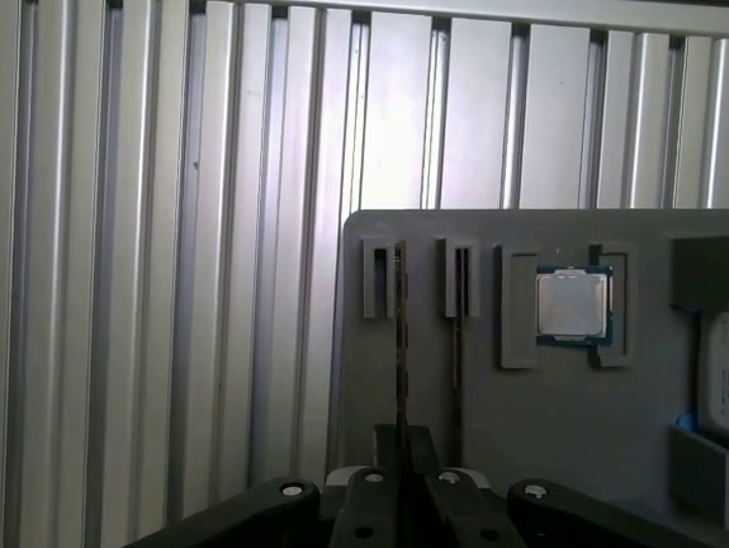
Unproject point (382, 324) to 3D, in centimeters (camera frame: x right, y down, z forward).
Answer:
(0.8, 2.4, 23.8)

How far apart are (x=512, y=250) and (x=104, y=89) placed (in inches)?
8.16

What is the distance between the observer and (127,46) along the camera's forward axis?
0.784 ft

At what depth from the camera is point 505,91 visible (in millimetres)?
244

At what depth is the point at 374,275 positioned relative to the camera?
0.226 meters

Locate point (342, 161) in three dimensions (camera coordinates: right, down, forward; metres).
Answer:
(-0.010, -0.054, 0.242)

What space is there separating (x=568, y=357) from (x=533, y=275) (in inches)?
1.78

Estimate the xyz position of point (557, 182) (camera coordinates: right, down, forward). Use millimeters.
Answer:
(94, -45, 244)

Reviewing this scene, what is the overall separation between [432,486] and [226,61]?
8.42 inches

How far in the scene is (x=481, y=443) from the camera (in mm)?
239

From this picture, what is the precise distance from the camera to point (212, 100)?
0.240 m

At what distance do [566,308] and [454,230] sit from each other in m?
0.063

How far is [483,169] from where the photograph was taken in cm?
24.3

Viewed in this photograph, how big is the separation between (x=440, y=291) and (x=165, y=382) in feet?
0.458

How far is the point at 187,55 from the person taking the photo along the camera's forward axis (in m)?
0.242

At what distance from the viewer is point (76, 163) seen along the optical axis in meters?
0.239

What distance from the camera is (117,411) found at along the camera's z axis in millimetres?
241

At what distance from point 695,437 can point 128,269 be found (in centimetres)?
27.8
